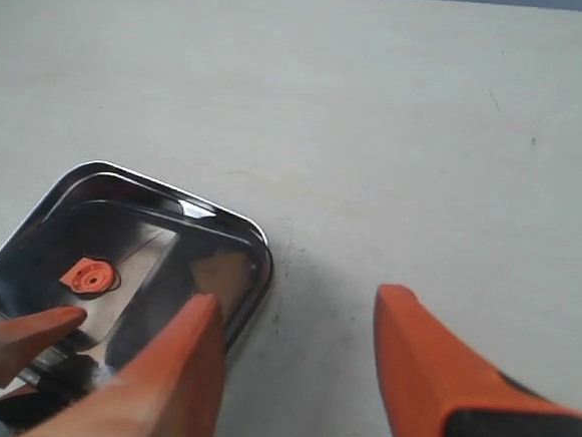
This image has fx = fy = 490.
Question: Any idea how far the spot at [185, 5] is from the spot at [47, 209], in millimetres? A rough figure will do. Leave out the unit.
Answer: 358

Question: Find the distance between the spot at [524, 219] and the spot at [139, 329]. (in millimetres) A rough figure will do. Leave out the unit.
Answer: 321

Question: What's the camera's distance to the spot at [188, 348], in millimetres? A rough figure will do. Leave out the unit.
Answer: 91

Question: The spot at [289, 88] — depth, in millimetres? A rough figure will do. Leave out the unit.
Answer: 538

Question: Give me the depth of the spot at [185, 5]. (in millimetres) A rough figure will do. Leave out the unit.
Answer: 655

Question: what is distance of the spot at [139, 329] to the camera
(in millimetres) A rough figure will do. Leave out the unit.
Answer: 389

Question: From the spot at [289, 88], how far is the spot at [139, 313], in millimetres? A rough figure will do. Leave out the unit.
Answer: 285

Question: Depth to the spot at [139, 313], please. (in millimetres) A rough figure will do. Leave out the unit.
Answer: 394

